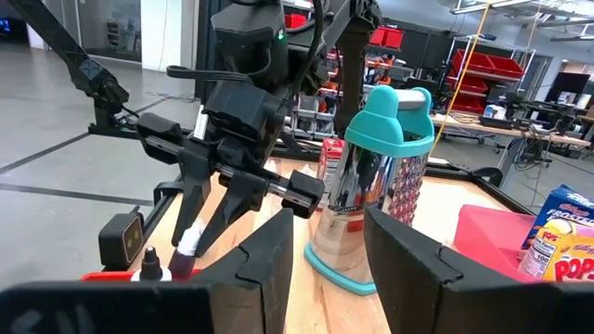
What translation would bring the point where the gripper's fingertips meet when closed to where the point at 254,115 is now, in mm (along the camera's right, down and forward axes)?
(-45, -61, 132)

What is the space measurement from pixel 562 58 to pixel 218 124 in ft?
20.729

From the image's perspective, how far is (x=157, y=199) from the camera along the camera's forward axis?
0.522 m

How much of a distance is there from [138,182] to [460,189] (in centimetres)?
218.1

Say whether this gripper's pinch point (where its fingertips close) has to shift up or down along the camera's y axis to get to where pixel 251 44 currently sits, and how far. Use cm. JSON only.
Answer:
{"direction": "up", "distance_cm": 12.6}

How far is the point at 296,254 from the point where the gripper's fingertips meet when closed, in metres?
0.335

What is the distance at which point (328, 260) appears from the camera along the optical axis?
39.8 centimetres

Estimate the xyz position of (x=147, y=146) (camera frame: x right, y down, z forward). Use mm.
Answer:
(-148, -21, 293)

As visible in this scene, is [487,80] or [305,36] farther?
[487,80]

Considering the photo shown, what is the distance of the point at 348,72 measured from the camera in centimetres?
62.7

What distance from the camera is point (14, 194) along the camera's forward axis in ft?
6.087

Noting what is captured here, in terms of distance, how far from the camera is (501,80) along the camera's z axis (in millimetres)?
3974

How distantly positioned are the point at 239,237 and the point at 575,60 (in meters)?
6.335

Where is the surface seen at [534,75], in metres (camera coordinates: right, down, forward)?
(3.790, -1.483, 4.783)

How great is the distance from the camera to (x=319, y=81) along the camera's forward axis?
37.0 centimetres

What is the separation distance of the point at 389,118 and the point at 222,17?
19.3 centimetres

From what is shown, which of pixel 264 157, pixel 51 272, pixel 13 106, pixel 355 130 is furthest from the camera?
pixel 13 106

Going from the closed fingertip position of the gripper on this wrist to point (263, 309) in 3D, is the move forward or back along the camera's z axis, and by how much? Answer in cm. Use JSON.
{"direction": "back", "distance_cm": 4.9}

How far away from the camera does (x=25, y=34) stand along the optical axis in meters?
5.502

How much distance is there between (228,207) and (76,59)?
24.92 inches

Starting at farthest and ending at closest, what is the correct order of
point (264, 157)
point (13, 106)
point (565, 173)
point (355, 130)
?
point (565, 173) → point (13, 106) → point (355, 130) → point (264, 157)

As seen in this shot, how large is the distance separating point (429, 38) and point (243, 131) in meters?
5.008

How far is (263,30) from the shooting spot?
0.845 ft

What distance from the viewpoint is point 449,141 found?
498.9 cm

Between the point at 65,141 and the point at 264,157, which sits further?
the point at 65,141

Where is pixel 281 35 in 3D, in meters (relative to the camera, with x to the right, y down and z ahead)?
(-0.015, -0.121, 0.275)
